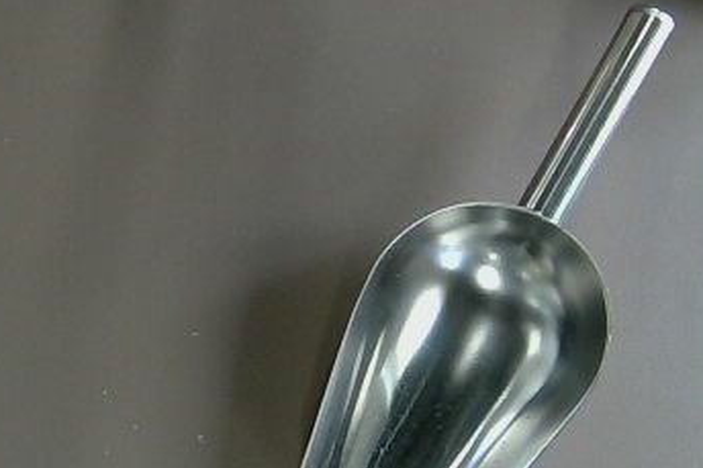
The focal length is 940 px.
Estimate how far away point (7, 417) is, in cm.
38.2
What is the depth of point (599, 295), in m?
0.360
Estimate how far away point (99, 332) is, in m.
0.389
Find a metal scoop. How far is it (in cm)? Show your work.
Pixel: (471, 350)
Endpoints: (411, 227), (605, 324)
Size in pixels = √((605 − 411)² + (324 − 227)²) = 217 px
Physical size ≈ 8.3 cm
Depth = focal length × physical size / size in pixels = 940 × 8.3 / 217 = 36.0 cm
